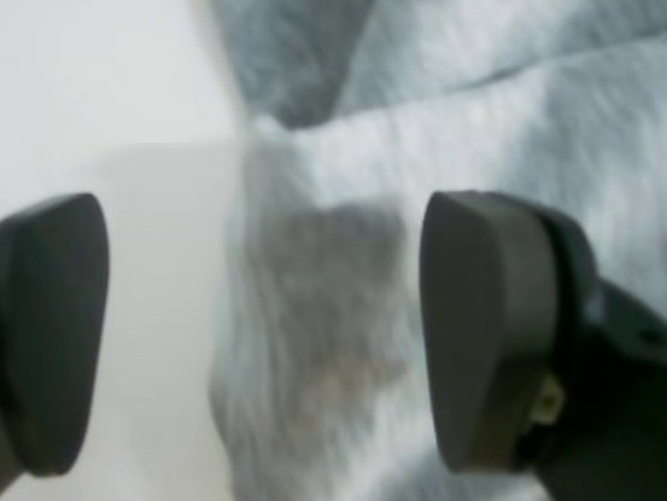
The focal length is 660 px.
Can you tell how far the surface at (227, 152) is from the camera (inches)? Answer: 6.6 inches
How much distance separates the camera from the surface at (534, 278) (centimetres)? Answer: 7.9 centimetres
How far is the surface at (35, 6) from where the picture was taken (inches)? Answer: 6.6 inches
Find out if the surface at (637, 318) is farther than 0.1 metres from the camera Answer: No
